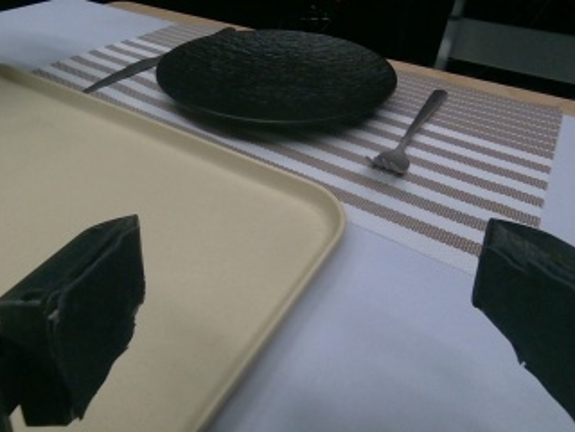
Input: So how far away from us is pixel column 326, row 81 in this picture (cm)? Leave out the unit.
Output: 35.5
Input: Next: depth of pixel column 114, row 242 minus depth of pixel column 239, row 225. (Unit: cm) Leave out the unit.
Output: -14.6
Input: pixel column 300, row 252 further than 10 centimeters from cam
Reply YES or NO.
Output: YES.
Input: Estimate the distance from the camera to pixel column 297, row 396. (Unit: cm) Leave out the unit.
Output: 15.3
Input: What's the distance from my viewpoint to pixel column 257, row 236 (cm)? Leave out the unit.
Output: 21.4
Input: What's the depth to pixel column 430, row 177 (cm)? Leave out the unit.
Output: 26.9
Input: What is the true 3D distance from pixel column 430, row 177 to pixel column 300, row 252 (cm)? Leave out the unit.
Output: 11.8
